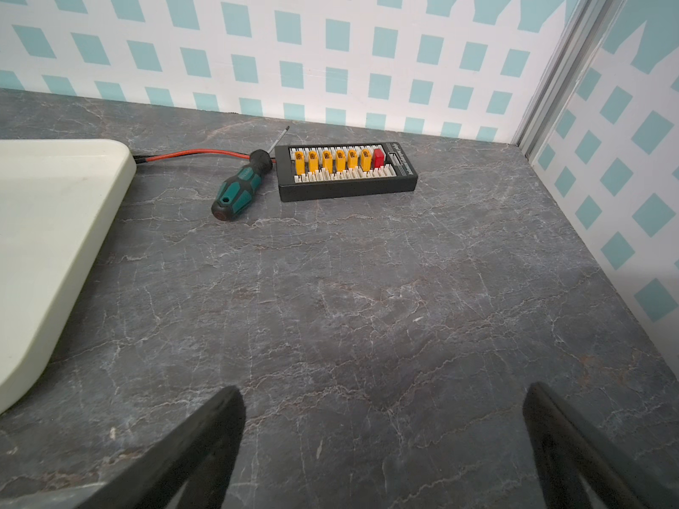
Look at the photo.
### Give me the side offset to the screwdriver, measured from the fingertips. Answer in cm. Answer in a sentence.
The left/right gap between the gripper fingers and the screwdriver measures 13 centimetres to the left.

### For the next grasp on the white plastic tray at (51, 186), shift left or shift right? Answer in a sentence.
Horizontally, the white plastic tray is offset from the gripper to the left.

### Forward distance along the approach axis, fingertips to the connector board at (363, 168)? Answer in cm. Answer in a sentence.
The along-axis distance from the fingertips to the connector board works out to 26 centimetres.

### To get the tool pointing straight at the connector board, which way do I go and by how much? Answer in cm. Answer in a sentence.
To face the connector board head-on, the hand should translate 2 centimetres to the left and 2 centimetres up.

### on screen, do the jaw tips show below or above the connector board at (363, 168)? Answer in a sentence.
In the image, the jaw tips are below the connector board at (363, 168).

